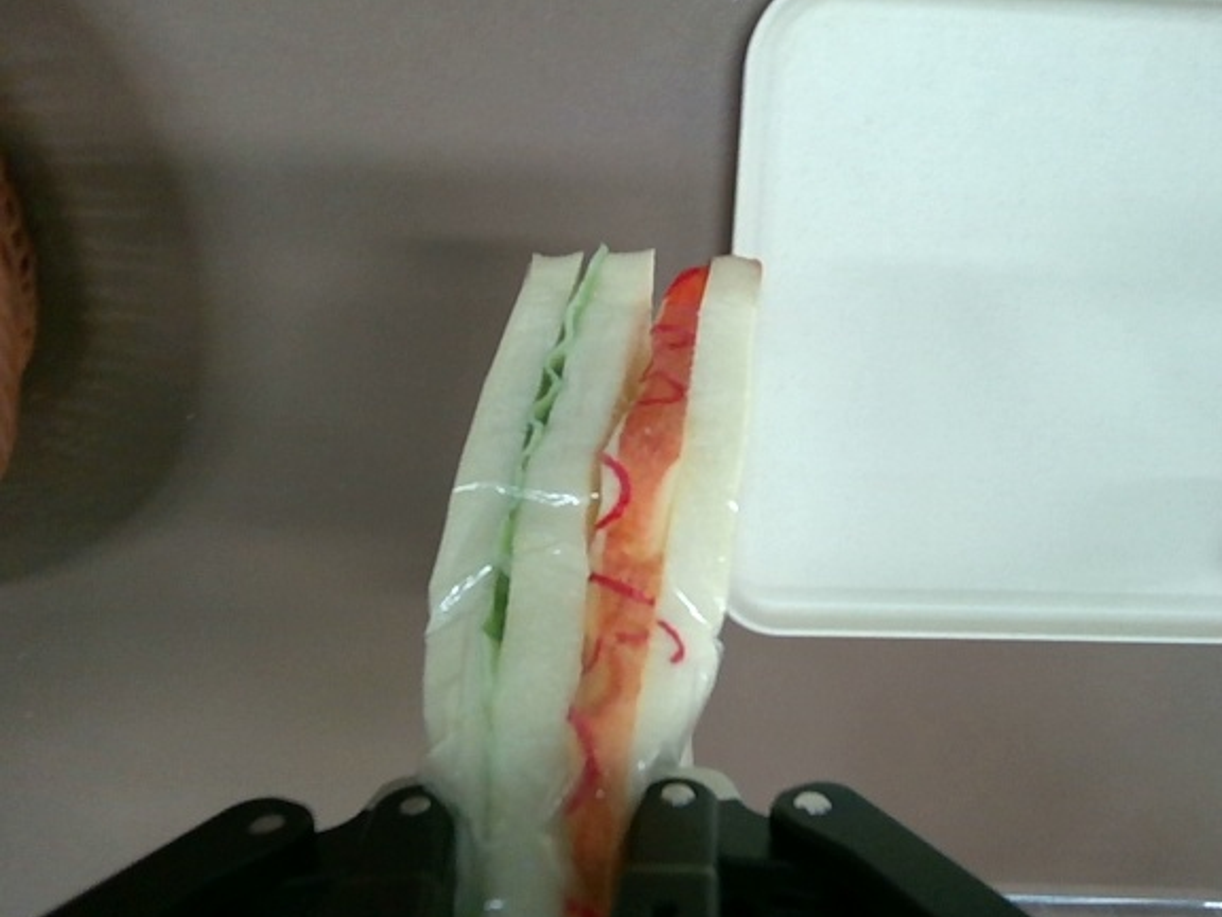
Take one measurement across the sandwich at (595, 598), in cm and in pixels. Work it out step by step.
Actual size ≈ 4.7 cm
Endpoints: (431, 580), (722, 612)
Size in the image = sqrt((722 - 431)^2 + (612 - 580)^2) = 293 px
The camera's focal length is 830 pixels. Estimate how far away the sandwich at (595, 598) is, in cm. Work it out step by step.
Depth = focal length * actual size / size in the image = 830 * 4.7 / 293 = 13.3 cm
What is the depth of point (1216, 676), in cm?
40.3
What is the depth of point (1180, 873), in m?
0.454
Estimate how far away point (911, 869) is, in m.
0.099
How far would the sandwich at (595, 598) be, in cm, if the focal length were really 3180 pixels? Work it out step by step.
Depth = focal length * actual size / size in the image = 3180 * 4.7 / 293 = 51.0 cm
